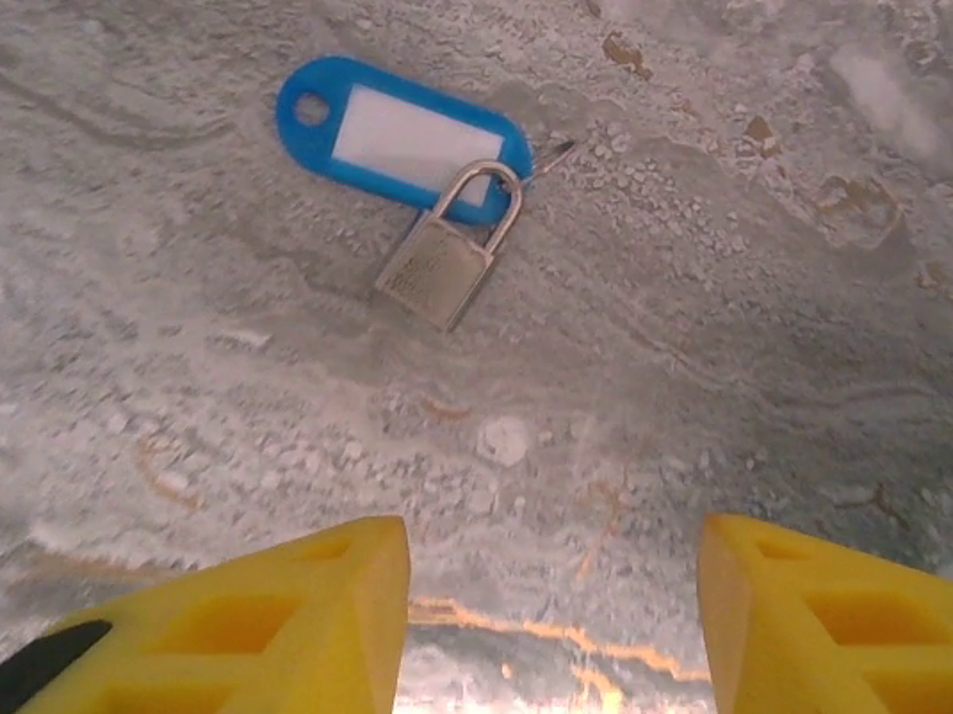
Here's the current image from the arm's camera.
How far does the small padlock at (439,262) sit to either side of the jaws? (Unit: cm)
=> 2 cm to the left
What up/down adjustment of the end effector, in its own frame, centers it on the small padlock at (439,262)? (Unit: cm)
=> 2 cm up
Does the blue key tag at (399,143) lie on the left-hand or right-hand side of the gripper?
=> left
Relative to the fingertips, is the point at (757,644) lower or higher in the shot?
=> lower
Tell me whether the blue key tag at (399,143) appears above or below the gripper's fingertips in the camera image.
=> above
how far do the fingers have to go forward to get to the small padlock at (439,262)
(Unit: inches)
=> approx. 2 in
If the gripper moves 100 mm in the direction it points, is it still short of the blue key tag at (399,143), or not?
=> no
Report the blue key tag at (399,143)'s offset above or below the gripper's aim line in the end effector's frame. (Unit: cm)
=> 4 cm up
